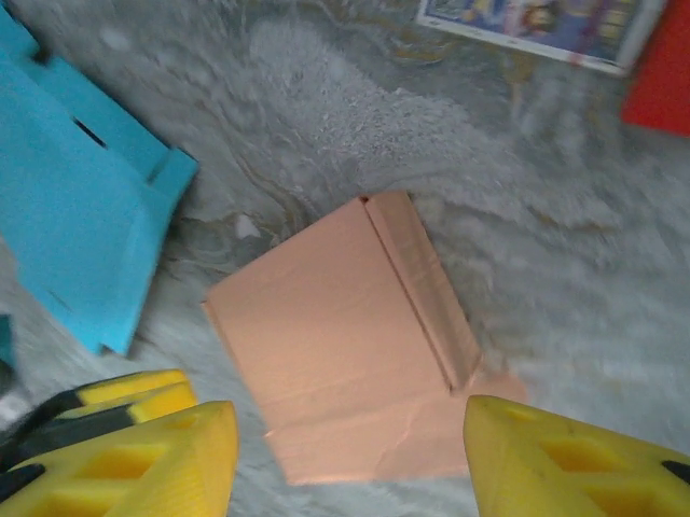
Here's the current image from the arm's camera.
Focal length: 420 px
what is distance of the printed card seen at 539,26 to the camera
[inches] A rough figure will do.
about 6 in
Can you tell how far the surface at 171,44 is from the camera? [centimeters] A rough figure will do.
about 29 cm
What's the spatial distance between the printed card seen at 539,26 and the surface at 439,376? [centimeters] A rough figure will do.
about 15 cm
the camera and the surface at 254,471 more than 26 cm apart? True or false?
true
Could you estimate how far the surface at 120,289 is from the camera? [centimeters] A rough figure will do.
about 37 cm
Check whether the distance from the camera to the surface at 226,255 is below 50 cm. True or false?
true
